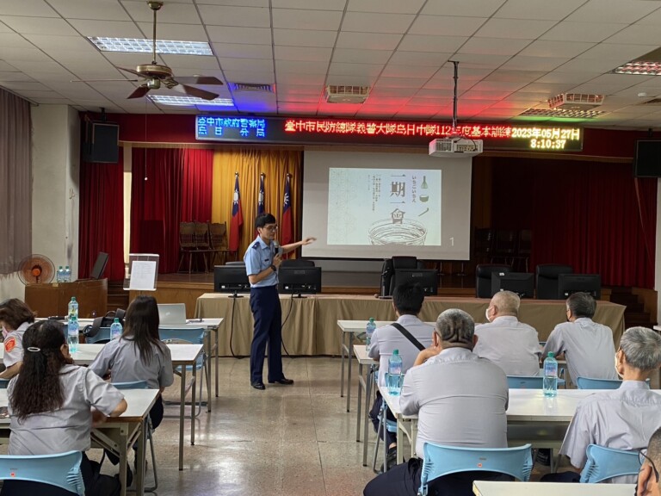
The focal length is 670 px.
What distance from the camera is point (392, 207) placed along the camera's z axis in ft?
36.3

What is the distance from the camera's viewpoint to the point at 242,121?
958 centimetres

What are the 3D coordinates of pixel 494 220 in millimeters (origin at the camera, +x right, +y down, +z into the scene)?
(3762, -642, 15375)

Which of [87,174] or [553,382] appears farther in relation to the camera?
[87,174]

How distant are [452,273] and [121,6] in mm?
9724

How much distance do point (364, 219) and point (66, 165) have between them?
4.68m

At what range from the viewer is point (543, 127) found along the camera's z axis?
9.76 m

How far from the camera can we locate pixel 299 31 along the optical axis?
6.14 meters

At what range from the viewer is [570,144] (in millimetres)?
9789

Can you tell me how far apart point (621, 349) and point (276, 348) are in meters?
4.29

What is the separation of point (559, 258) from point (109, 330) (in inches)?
413

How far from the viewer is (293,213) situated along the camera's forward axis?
534 inches

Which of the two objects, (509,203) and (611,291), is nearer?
(611,291)

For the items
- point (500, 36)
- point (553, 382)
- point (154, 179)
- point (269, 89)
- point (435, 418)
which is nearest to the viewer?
point (435, 418)

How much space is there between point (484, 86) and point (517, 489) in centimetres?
680

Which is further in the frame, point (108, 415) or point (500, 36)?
point (500, 36)

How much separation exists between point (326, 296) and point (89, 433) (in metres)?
5.47

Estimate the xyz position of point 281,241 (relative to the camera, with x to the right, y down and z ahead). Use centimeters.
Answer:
(-97, -13, 1332)

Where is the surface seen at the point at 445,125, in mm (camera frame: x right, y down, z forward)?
(1658, -1770, 9672)

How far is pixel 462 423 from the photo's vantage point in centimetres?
268

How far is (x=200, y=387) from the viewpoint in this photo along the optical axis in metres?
5.62

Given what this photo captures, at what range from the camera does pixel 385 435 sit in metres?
3.88

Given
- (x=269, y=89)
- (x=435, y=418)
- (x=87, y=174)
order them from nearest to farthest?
(x=435, y=418) → (x=269, y=89) → (x=87, y=174)
